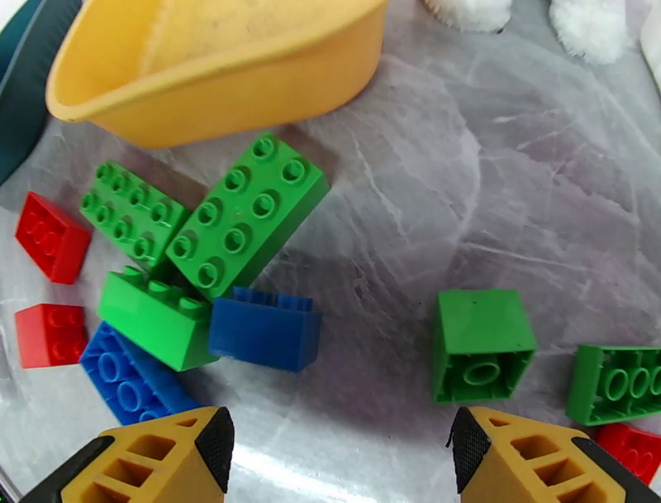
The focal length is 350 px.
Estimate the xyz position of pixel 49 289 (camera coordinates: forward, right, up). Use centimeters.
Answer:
(15.5, -18.0, -2.2)

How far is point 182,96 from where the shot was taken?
10.1cm

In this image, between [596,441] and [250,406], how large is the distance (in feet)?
0.528

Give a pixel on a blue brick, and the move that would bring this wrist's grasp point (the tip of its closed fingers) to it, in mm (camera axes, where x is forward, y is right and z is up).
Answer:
(265, 332), offset (14, -25, 25)

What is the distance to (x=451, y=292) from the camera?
11.8cm

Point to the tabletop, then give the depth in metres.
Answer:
[463, 190], 0.136 metres

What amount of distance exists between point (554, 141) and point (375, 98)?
88 mm

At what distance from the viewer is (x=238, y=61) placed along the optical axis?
8.5cm

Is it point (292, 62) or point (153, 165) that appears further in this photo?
point (153, 165)

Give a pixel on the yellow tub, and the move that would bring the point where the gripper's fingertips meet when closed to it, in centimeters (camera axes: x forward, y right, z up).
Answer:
(248, 95), offset (2.1, -3.4, 10.5)

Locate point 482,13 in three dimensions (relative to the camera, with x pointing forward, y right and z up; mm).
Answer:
(130, 71, 120)

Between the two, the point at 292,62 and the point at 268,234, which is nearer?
the point at 292,62

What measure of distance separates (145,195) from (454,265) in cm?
13.0

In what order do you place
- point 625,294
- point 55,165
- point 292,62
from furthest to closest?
point 55,165, point 625,294, point 292,62

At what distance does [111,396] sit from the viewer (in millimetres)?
119

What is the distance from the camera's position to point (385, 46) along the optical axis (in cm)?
15.1

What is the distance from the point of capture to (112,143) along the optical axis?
0.163m

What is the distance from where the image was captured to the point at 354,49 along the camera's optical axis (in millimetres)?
105

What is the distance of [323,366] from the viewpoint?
0.132 meters

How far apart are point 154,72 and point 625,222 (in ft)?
0.881
